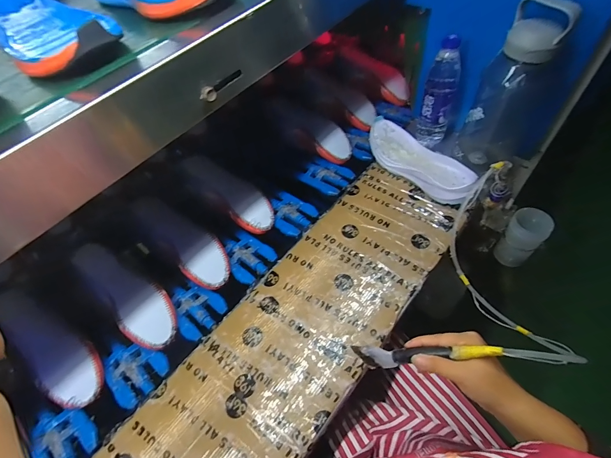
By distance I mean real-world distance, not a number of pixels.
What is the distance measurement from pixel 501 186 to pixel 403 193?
0.182 metres

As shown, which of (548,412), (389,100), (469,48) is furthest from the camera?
(389,100)

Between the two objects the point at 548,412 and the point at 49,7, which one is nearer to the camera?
the point at 548,412

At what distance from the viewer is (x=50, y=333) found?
551mm

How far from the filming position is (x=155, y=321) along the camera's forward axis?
0.586 metres

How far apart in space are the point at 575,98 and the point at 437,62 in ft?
0.826

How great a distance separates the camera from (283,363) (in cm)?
51.0

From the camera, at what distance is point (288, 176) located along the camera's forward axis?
0.875 meters

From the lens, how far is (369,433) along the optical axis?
0.512 metres

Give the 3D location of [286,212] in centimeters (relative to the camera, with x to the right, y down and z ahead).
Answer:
(-4.2, -3.7, 72.9)

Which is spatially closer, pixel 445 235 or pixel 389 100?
pixel 445 235

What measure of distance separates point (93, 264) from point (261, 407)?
40.2 cm

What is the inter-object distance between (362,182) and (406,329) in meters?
0.748

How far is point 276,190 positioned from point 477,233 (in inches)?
19.94

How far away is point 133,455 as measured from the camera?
45.9 cm

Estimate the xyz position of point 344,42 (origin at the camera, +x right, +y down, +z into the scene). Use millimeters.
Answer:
(120, -573, 990)

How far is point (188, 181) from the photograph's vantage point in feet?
2.330

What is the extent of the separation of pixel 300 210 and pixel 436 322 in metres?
0.747

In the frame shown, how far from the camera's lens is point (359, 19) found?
0.902m

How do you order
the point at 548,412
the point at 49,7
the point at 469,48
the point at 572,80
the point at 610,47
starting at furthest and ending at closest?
the point at 469,48, the point at 572,80, the point at 610,47, the point at 49,7, the point at 548,412

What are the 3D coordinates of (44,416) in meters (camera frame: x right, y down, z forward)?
(-0.442, 0.318, 0.543)

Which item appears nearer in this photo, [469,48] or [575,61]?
[575,61]

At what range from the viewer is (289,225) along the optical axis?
2.339 feet
